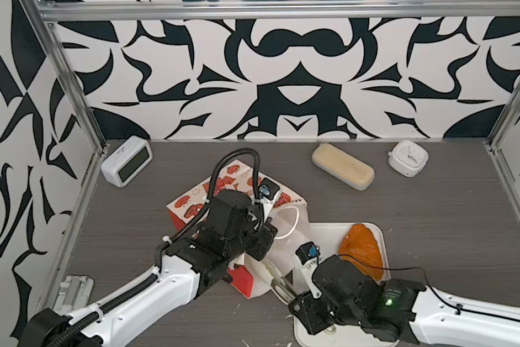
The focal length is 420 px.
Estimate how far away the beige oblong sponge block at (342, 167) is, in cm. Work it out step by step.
Actual span ~ 18.9 cm
Edge pixels: (313, 150), (372, 184)
Apparent span = sqrt((372 - 313)**2 + (184 - 150)**2) = 68 px
Depth = focal length * actual span / apparent span = 420 * 18.9 / 68 = 116.7 cm
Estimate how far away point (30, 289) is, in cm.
94.9
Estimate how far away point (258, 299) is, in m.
0.886
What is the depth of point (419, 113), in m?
1.211
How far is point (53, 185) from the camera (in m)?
1.003
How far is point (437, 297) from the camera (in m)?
0.560
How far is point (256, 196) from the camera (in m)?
0.728
